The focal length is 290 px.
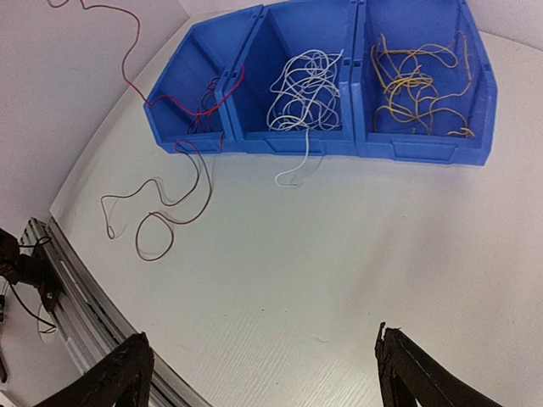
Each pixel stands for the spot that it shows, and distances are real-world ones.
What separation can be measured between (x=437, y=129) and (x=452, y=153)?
0.07 meters

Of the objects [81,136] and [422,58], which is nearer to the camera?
[422,58]

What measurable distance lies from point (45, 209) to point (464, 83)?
0.93 metres

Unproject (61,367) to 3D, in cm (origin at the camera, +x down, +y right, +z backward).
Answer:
(31.2, -39.0, -40.0)

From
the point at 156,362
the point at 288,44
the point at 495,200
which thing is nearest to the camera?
the point at 495,200

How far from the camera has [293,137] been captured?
33.7 cm

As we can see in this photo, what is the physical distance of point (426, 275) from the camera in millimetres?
270

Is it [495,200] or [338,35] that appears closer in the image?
[495,200]

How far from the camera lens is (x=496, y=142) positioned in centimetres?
28.6

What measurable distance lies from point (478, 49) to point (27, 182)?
90.5 centimetres

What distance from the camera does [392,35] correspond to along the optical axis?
367mm

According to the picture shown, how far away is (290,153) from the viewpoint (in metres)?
0.37

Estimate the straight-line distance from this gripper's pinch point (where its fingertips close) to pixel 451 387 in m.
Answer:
0.06

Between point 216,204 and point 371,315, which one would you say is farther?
point 216,204

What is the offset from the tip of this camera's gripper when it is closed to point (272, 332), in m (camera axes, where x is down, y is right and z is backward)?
(0.095, 0.009, -0.218)

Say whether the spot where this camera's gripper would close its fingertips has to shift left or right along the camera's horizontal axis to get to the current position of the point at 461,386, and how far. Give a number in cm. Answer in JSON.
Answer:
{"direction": "right", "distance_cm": 5.0}

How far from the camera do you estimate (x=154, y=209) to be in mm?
459

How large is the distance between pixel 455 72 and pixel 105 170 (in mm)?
684

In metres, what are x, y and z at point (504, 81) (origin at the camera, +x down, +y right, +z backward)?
(-0.182, 0.356, -0.306)

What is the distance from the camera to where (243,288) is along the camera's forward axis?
34.6 centimetres

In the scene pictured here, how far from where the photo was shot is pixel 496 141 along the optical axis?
28.7cm

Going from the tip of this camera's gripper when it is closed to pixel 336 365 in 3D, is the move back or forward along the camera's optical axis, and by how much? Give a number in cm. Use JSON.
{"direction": "forward", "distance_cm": 17.7}

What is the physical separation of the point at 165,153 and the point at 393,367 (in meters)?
0.50

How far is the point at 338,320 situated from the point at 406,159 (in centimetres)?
19.5

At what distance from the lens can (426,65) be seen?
363 millimetres

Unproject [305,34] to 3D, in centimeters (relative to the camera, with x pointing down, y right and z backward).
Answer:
(-27.8, 6.6, -41.9)

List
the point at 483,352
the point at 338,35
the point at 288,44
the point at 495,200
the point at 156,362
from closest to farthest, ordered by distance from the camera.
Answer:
the point at 483,352 < the point at 495,200 < the point at 156,362 < the point at 338,35 < the point at 288,44
